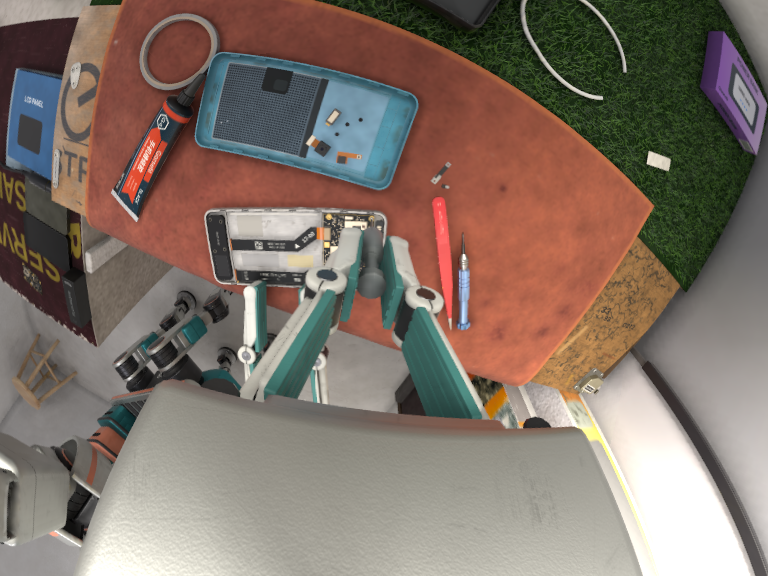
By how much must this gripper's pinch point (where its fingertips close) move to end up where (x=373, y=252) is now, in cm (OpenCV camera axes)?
(0.1, -0.6, 0.0)

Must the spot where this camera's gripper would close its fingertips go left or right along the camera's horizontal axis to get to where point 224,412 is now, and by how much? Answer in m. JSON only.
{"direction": "left", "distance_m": 0.020}

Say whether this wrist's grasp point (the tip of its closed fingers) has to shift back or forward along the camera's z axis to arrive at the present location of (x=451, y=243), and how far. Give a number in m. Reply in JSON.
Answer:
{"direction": "forward", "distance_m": 0.081}

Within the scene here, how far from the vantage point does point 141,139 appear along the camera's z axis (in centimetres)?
17.9

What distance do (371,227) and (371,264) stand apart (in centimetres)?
4.5

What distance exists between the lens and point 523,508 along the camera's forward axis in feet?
0.134

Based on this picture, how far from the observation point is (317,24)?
160 mm

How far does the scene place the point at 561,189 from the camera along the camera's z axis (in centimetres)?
22.8

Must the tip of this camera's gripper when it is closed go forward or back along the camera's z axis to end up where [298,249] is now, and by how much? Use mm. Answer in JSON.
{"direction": "forward", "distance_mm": 73}

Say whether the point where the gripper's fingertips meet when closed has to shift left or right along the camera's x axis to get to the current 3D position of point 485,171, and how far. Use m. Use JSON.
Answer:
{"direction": "right", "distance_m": 0.086}

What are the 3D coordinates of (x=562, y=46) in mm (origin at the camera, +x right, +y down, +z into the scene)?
(143, -194, 168)

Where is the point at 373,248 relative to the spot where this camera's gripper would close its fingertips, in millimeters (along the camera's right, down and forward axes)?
(1, -9, 2)

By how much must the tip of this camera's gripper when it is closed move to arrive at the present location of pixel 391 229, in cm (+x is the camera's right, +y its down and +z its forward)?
(1.3, -3.3, 7.3)

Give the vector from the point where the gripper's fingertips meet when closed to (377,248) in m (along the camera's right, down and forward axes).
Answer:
(0.003, -0.009, 0.003)

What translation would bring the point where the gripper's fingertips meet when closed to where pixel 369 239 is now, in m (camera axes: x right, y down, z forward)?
(-0.001, -0.015, 0.009)

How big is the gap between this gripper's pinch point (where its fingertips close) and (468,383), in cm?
9.7

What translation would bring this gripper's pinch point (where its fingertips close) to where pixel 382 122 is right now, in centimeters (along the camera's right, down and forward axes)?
(0.6, -10.4, 2.8)

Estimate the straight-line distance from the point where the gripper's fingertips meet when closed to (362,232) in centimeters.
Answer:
1.9
